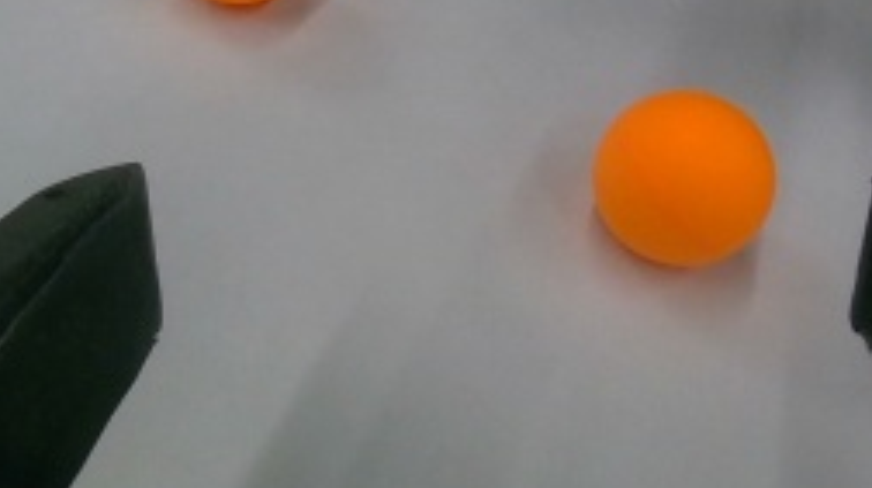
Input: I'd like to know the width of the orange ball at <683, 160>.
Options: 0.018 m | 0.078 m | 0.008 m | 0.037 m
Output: 0.037 m
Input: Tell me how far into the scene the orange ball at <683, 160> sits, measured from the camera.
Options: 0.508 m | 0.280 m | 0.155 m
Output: 0.155 m
